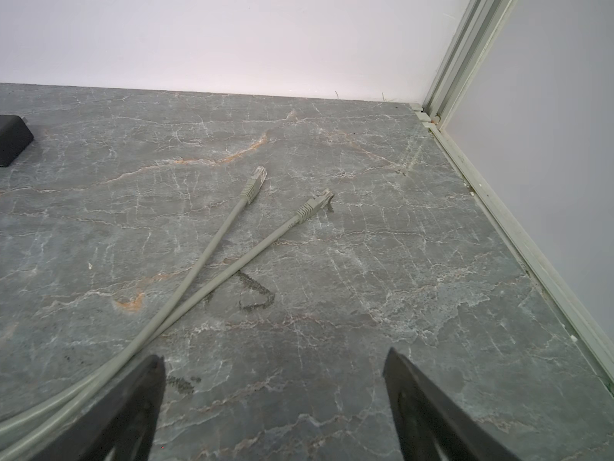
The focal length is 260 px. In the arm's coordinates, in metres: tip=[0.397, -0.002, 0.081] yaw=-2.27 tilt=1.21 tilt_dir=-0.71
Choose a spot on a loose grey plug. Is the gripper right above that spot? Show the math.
Loose grey plug: at (256, 181)
Where the gripper would land: (269, 406)
Gap right in the picture ≈ -0.013 m
Gap up in the picture ≈ 0.165 m
Picture right, in the arm's axes = (cos(yaw), sin(yaw)) = (cos(-2.27), sin(-2.27)) = (-0.644, -0.765)
Picture up, in the arm's axes = (-sin(yaw), cos(yaw)) = (0.765, -0.644)
Move = gap right × picture right + gap up × picture up = -0.013 × (-0.644, -0.765) + 0.165 × (0.765, -0.644) = (0.135, -0.096) m
New position = tip + move = (0.397, -0.002) + (0.135, -0.096) = (0.532, -0.098) m
Distance to move = √(0.135² + (-0.096)²) = 0.166 m
Lined up (within 0.02 m)? 0.166 ≥ 0.02, so no
